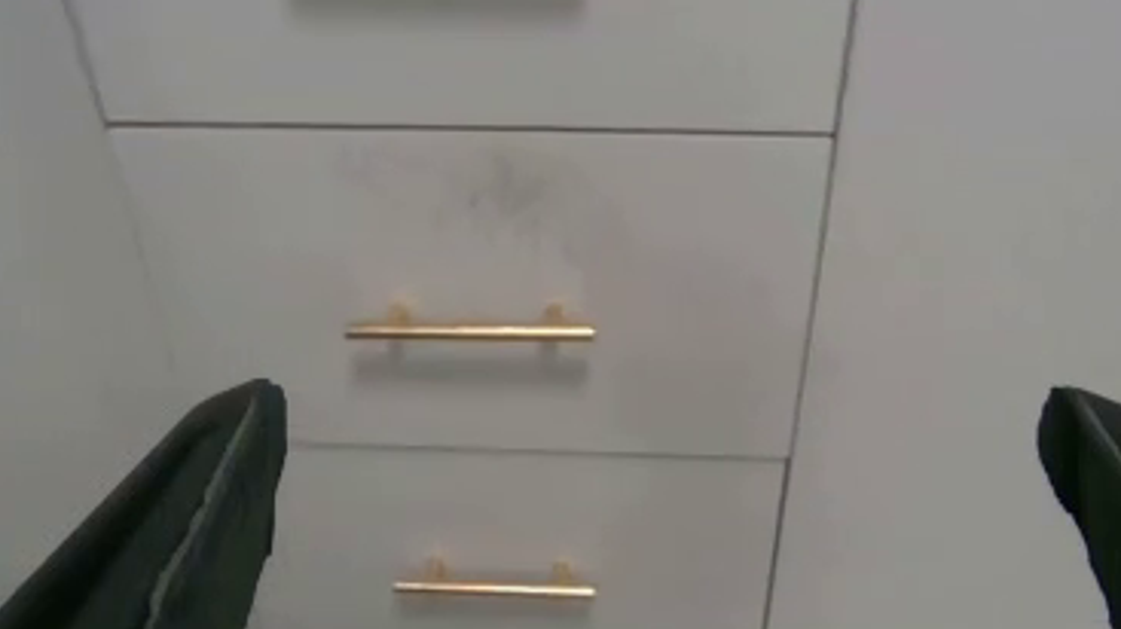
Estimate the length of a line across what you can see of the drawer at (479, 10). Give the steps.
True size ≈ 39.2 cm
Opposite edges: (77, 10), (847, 10)
Size in the image = 847 − 77 = 770 px
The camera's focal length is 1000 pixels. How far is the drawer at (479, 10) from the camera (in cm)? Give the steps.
Distance = focal length × true size ÷ size in the image = 1000 × 39.2 ÷ 770 = 50.9 cm
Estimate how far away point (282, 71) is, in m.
0.527
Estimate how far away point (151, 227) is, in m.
0.592
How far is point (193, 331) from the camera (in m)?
0.638
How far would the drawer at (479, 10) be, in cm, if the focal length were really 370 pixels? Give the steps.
Distance = focal length × true size ÷ size in the image = 370 × 39.2 ÷ 770 = 18.8 cm
